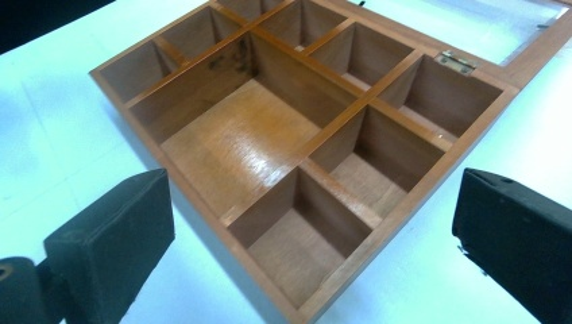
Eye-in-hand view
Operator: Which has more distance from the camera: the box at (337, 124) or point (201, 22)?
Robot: point (201, 22)
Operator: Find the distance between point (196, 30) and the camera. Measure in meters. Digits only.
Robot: 0.286
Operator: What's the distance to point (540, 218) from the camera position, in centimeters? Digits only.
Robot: 6.5
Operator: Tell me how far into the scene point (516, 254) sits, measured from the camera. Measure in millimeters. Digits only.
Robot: 71
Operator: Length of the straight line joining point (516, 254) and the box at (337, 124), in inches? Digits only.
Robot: 4.9
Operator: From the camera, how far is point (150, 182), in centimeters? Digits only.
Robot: 7.9
